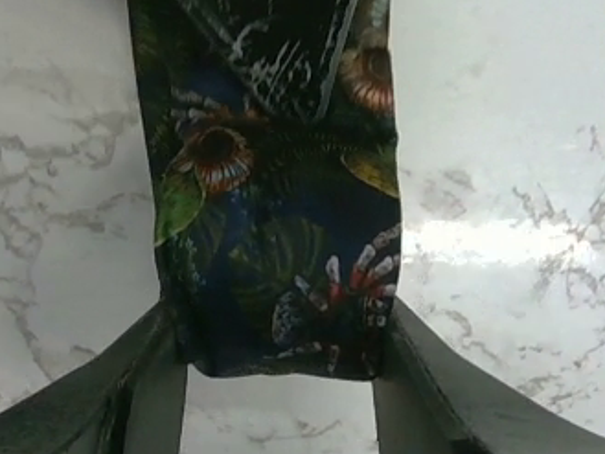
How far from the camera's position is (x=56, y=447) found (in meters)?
0.07

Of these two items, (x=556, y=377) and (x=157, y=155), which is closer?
(x=157, y=155)

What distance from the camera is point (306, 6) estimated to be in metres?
0.14

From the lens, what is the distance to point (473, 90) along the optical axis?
0.17 metres

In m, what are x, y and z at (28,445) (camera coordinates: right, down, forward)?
(-0.029, 0.023, 0.076)

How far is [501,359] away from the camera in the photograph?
19.1 centimetres

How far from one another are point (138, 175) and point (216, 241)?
0.06 metres

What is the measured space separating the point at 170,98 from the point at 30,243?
0.05m

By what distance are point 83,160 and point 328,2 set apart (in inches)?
2.92

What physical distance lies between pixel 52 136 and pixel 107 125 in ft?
0.04

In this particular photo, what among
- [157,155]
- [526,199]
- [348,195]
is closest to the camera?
[348,195]

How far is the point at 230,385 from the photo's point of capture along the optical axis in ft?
0.62

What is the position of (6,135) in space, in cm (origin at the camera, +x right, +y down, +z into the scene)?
(-7.1, -2.2, 17.2)

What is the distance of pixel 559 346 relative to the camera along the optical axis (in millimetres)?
191

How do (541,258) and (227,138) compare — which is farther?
(541,258)

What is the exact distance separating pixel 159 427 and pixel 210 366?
2.5 centimetres

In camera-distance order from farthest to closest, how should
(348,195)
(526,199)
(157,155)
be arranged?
1. (526,199)
2. (157,155)
3. (348,195)

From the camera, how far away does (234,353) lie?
0.432 feet

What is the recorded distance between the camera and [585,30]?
0.17 metres

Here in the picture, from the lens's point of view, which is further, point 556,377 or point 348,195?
point 556,377

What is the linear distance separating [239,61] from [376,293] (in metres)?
0.06

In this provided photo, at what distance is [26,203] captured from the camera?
0.18 metres

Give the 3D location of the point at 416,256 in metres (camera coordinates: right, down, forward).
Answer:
(0.029, 0.007, 0.183)
